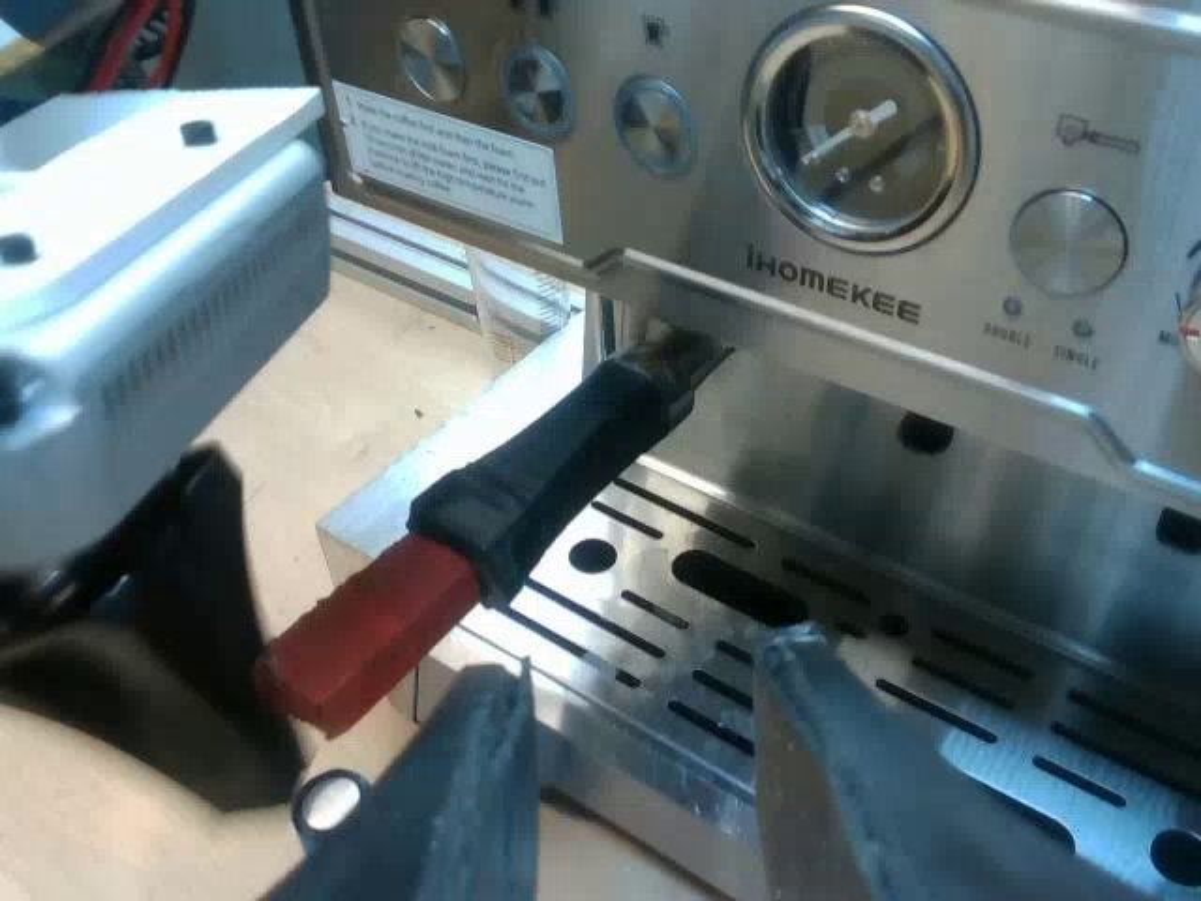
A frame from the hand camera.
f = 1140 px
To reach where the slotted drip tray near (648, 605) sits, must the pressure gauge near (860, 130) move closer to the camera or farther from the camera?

farther

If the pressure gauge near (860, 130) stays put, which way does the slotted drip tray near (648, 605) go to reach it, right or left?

right

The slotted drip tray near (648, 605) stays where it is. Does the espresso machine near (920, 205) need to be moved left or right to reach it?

left

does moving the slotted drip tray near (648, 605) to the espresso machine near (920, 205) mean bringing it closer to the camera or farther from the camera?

closer

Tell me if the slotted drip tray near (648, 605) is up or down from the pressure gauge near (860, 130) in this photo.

down

